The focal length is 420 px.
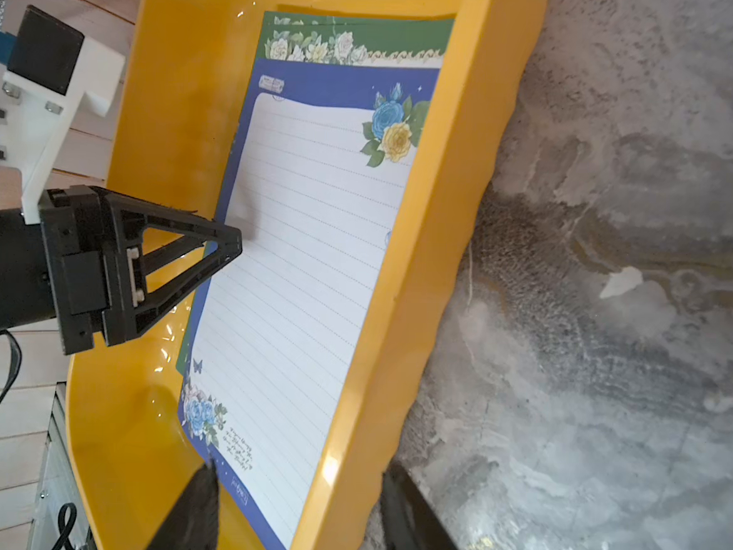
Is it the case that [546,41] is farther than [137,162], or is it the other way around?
[137,162]

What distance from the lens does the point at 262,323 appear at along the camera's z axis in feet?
0.828

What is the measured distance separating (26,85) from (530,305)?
237 mm

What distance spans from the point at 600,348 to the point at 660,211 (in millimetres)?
44

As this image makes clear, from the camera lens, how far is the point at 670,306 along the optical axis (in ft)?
0.470

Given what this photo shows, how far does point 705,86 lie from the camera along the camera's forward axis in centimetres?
14.0

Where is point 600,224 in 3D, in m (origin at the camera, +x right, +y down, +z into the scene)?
(0.076, -0.017, 0.154)

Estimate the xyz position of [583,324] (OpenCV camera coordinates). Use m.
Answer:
(0.071, 0.015, 0.156)

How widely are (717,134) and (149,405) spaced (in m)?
0.351

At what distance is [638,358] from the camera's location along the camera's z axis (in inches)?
5.80

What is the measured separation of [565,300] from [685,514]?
6.3cm

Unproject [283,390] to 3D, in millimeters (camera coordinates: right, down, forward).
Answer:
(-50, 61, 237)

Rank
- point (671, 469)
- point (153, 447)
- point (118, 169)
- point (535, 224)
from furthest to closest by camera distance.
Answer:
point (153, 447) → point (118, 169) → point (535, 224) → point (671, 469)

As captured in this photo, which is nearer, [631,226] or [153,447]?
[631,226]

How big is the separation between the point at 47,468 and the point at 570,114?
679mm

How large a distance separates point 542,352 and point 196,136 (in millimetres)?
255

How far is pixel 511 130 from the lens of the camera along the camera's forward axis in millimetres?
172

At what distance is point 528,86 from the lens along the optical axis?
0.555 feet

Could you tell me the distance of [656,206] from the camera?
0.478 feet

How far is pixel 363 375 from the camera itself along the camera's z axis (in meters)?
0.122

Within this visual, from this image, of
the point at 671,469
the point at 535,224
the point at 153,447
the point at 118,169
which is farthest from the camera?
the point at 153,447

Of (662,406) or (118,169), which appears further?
(118,169)

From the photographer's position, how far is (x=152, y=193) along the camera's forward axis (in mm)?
279
